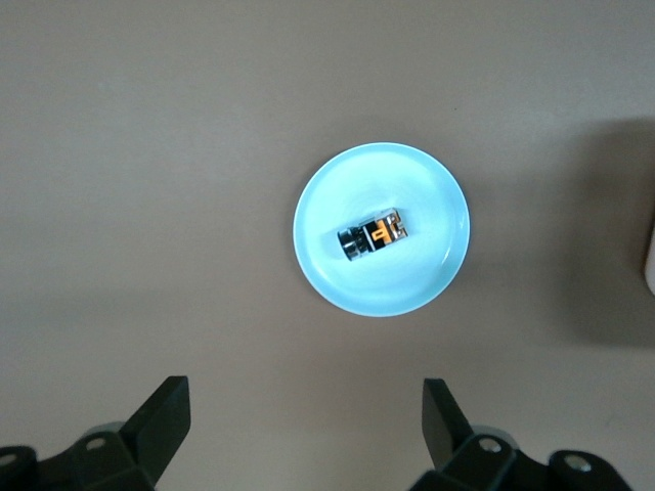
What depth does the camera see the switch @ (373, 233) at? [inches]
15.8 inches.
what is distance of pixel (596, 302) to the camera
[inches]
17.9 inches.
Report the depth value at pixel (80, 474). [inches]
3.6 inches.
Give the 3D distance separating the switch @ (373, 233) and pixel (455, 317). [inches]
5.9 inches.
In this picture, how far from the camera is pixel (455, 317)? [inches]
18.1 inches.
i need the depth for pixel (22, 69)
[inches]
15.9 inches.
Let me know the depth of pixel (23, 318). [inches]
18.1 inches.
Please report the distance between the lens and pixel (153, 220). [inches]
17.2 inches.
